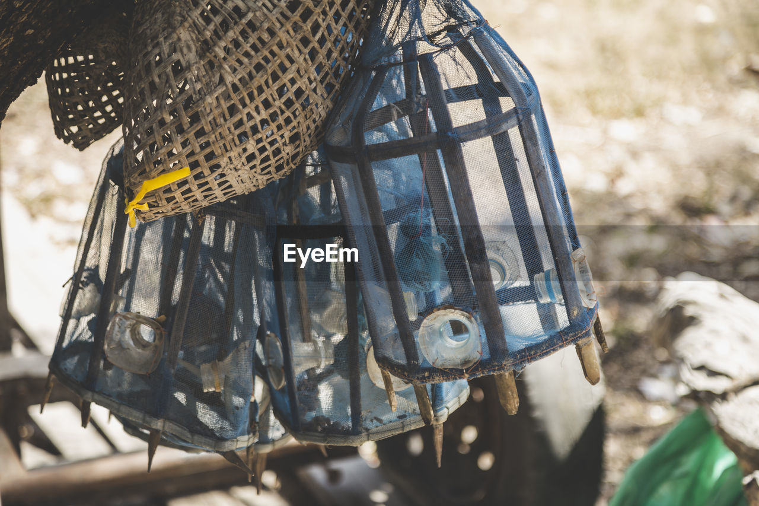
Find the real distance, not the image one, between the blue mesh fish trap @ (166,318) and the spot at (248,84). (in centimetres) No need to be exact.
29 centimetres
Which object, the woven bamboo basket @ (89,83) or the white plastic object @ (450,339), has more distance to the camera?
The woven bamboo basket is further.
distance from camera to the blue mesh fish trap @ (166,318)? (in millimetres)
Around 1074 millimetres.
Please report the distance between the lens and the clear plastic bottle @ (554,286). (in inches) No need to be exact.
Estimated at 38 inches.
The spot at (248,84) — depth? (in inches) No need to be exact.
About 36 inches from the camera.
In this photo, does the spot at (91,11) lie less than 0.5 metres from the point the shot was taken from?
no
